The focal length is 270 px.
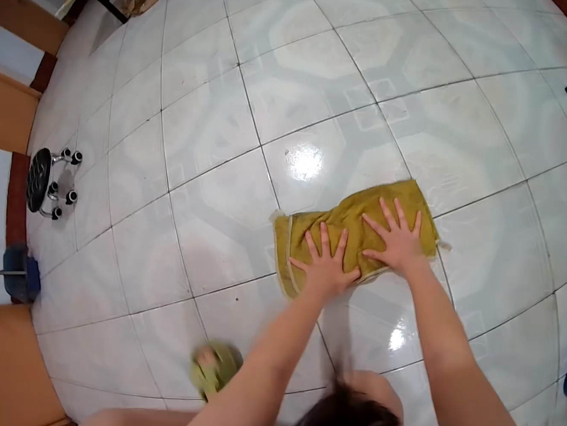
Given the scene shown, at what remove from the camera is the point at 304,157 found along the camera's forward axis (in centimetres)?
59.9

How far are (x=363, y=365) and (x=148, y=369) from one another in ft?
2.276

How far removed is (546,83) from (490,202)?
48.9 cm

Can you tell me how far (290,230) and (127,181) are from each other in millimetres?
601

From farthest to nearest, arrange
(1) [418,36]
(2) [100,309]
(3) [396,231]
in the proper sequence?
(2) [100,309] → (1) [418,36] → (3) [396,231]

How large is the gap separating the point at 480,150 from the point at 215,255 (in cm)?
70.2

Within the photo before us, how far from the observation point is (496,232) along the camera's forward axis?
45.4 cm

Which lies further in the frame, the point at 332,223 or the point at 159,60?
the point at 159,60

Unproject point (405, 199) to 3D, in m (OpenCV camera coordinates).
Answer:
(0.254, -0.031, 0.512)

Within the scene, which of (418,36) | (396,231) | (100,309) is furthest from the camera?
(100,309)

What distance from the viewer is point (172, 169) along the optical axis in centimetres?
71.4

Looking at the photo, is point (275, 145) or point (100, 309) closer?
point (275, 145)

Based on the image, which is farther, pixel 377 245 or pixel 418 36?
pixel 418 36

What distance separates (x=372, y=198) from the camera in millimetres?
532

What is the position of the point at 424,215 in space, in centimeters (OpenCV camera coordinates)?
(29.1, 0.2, 49.5)

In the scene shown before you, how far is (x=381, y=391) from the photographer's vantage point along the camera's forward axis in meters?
0.257

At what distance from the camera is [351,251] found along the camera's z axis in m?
0.530

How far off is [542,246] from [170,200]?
0.996 meters

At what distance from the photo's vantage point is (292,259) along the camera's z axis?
22.32 inches

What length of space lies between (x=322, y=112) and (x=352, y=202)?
0.769 ft

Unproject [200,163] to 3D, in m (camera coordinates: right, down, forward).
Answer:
(-0.227, -0.134, 0.684)

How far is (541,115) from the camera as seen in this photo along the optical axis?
423 millimetres

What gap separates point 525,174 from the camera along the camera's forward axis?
437mm
